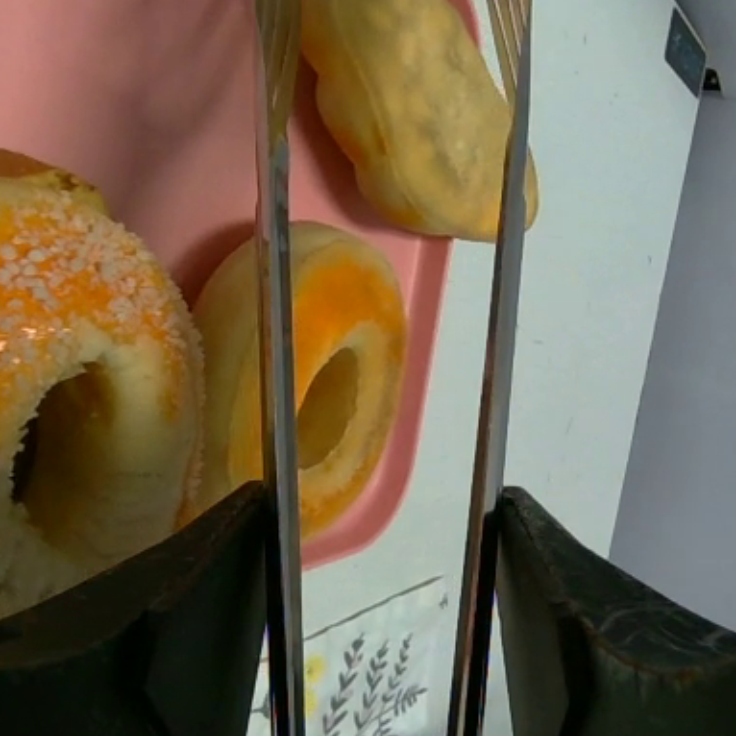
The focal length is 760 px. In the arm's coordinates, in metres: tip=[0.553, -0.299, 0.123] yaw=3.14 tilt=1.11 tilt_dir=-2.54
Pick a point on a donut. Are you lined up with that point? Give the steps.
Donut: pixel (350, 321)
Where the gripper would land if it went straight down: (82, 417)
Error right in the picture ≈ 0.062 m
Error up in the picture ≈ 0.018 m
Picture right, in the arm's axes = (cos(yaw), sin(yaw)) = (cos(3.14), sin(3.14)) = (-1.000, 0.002)
Picture up, in the arm's axes = (-sin(yaw), cos(yaw)) = (-0.002, -1.000)
Move = error right × picture right + error up × picture up = 0.062 × (-1.000, 0.002) + 0.018 × (-0.002, -1.000) = (-0.062, -0.018) m
Goal = tip + move = (0.553, -0.299) + (-0.062, -0.018) = (0.491, -0.317) m
Distance to move = √((-0.062)² + (-0.018)²) = 0.065 m
Lined up (within 0.02 m)? 0.065 ≥ 0.02, so no
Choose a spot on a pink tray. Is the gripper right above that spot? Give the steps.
Pink tray: pixel (102, 62)
Where the gripper would land if it went straight down: (82, 417)
Error right in the picture ≈ 0.017 m
Error up in the picture ≈ 0.085 m
Picture right, in the arm's axes = (cos(yaw), sin(yaw)) = (cos(3.14), sin(3.14)) = (-1.000, 0.002)
Picture up, in the arm's axes = (-sin(yaw), cos(yaw)) = (-0.002, -1.000)
Move = error right × picture right + error up × picture up = 0.017 × (-1.000, 0.002) + 0.085 × (-0.002, -1.000) = (-0.017, -0.085) m
Goal = tip + move = (0.553, -0.299) + (-0.017, -0.085) = (0.536, -0.384) m
Distance to move = √((-0.017)² + (-0.085)²) = 0.087 m
Lined up (within 0.02 m)? 0.087 ≥ 0.02, so no
